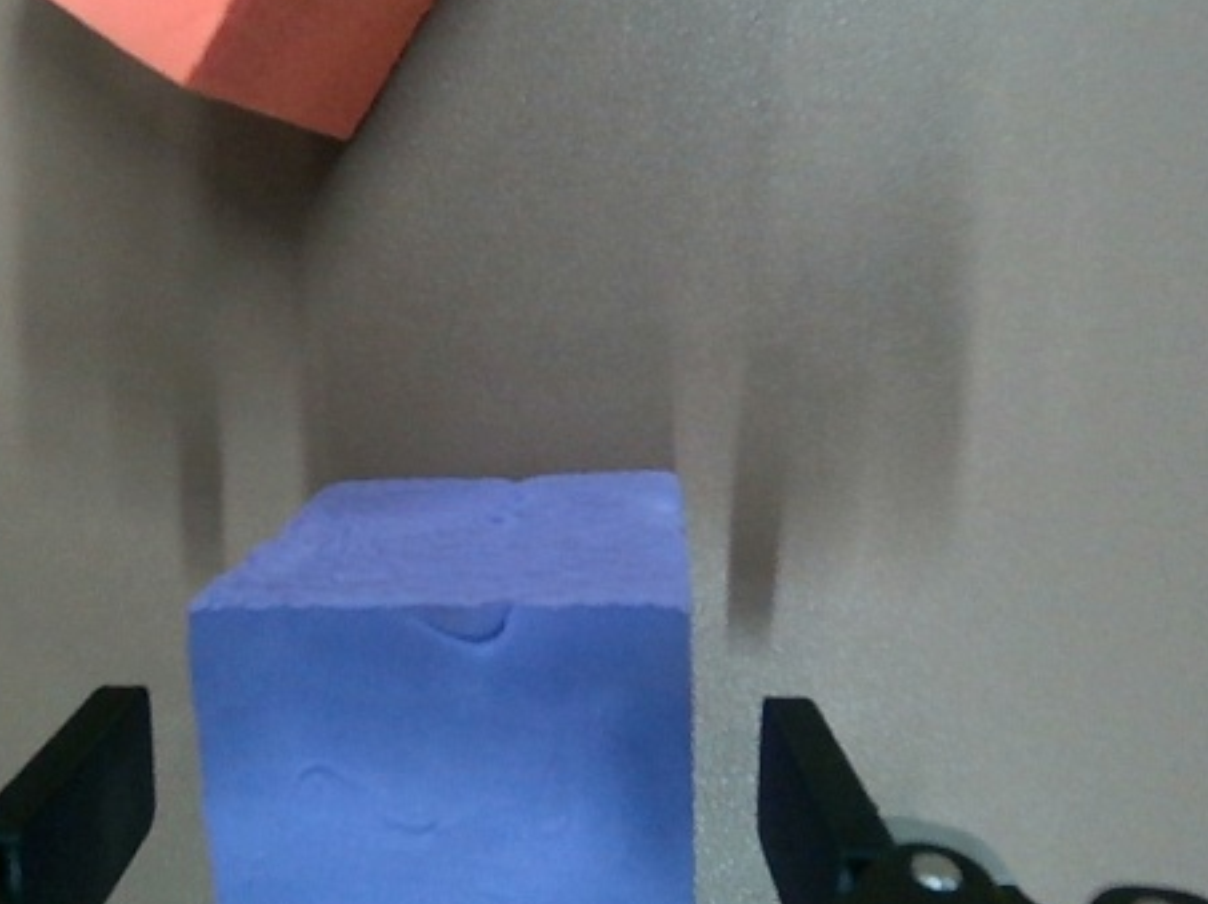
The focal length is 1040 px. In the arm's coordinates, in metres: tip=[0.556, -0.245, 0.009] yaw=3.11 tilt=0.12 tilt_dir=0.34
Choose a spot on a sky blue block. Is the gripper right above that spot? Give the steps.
Sky blue block: at (446, 678)
Spot straight below the gripper: (458, 748)
Gap right in the picture ≈ 0.007 m
Gap up in the picture ≈ 0.031 m
Picture right, in the arm's axes = (cos(yaw), sin(yaw)) = (cos(3.11), sin(3.11)) = (-1.000, 0.032)
Picture up, in the arm's axes = (-sin(yaw), cos(yaw)) = (-0.032, -1.000)
Move = gap right × picture right + gap up × picture up = 0.007 × (-1.000, 0.032) + 0.031 × (-0.032, -1.000) = (-0.008, -0.031) m
Goal = tip + move = (0.556, -0.245) + (-0.008, -0.031) = (0.548, -0.276) m
Distance to move = √((-0.008)² + (-0.031)²) = 0.032 m
Lined up (within 0.02 m)? 0.032 ≥ 0.02, so no
